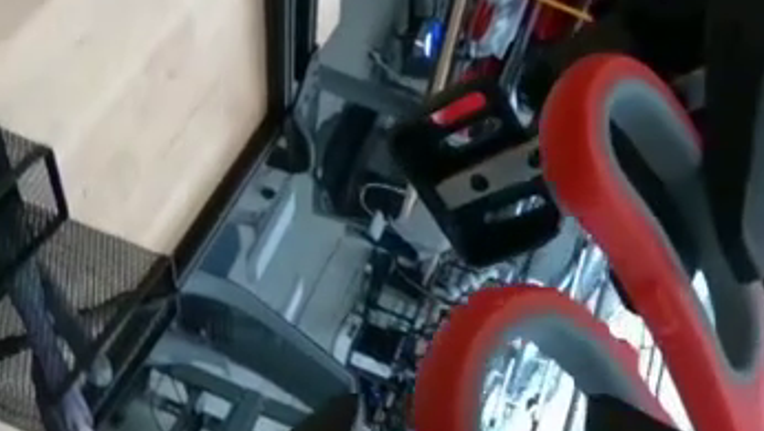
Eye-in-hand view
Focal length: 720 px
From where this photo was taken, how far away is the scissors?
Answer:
4.7 inches
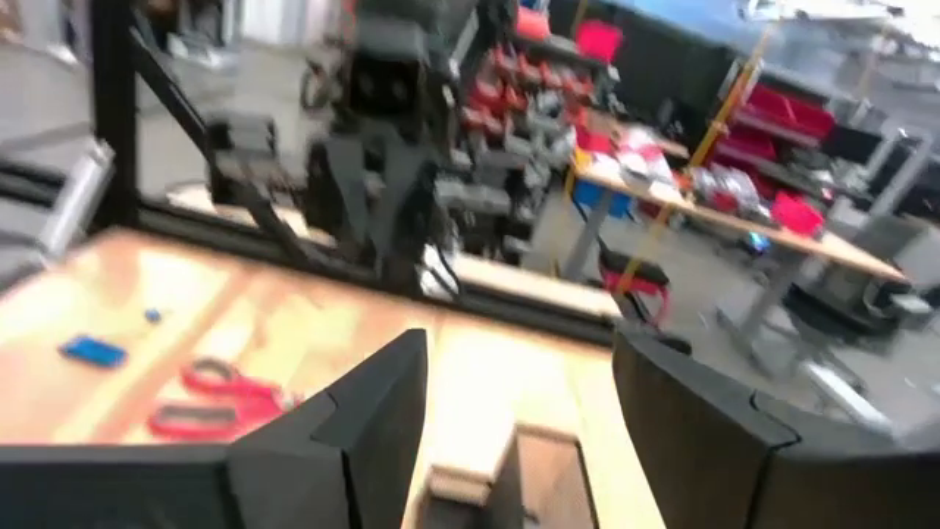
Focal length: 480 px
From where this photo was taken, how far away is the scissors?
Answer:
16.6 inches
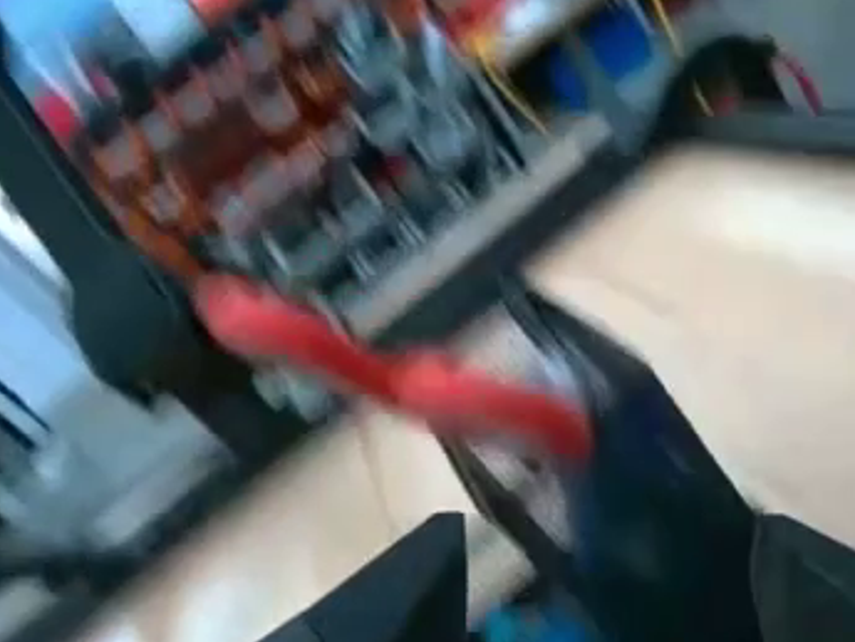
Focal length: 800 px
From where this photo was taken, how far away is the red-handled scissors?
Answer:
5.8 inches
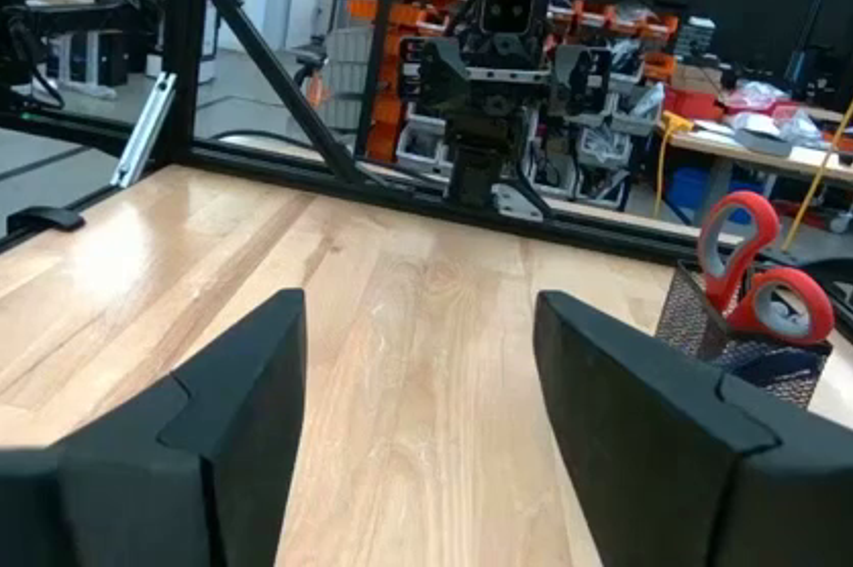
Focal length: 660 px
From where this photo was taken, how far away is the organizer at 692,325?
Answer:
15.6 inches
